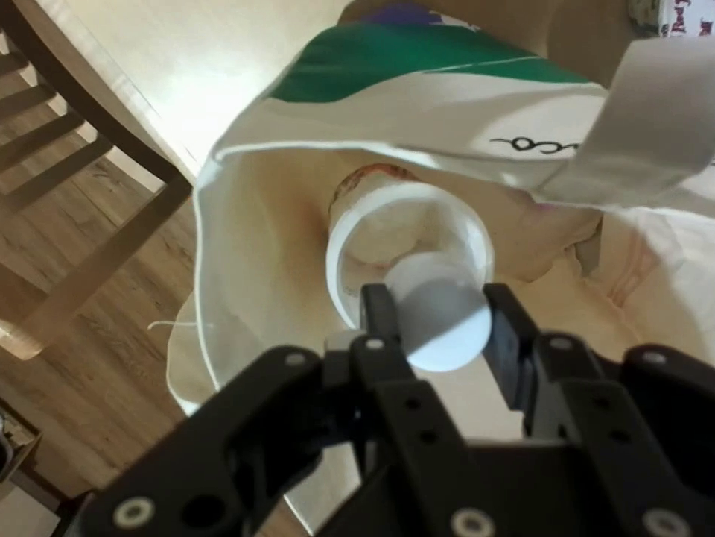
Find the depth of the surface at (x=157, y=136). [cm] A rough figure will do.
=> Approx. 49 centimeters
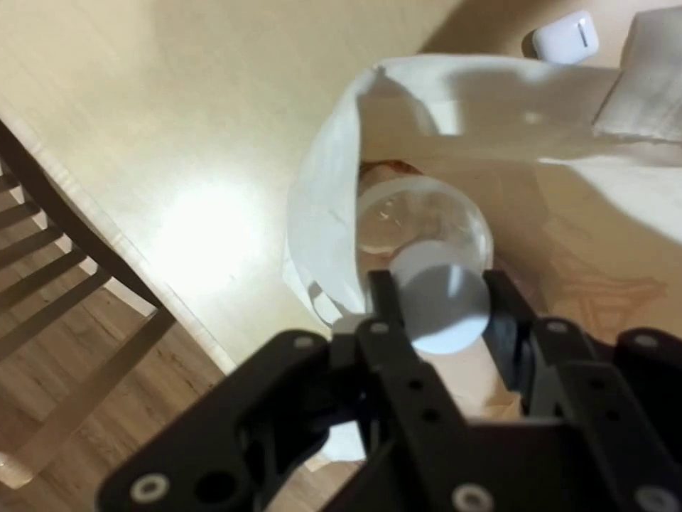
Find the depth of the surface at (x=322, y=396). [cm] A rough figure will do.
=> Approx. 12 centimeters
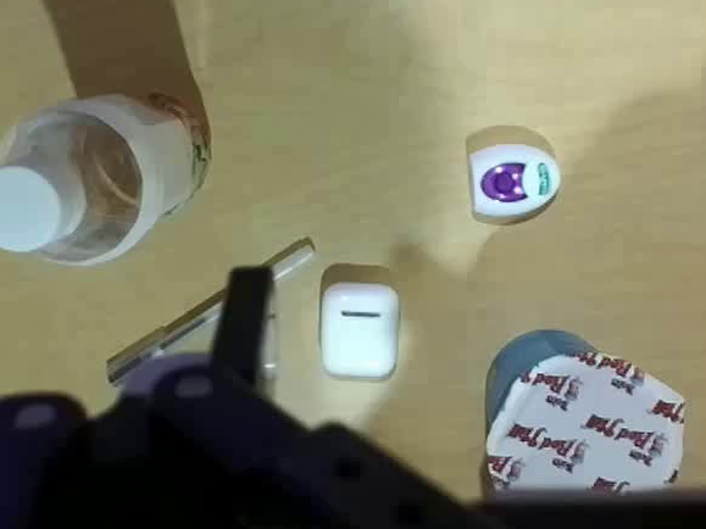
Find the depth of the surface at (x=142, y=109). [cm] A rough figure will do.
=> Approx. 40 centimeters
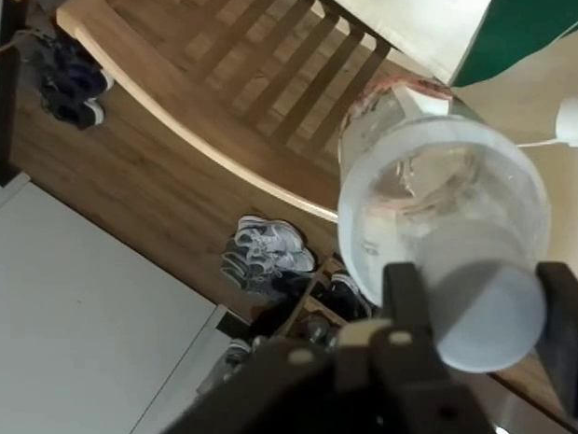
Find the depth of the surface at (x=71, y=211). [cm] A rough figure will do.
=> Approx. 280 centimeters
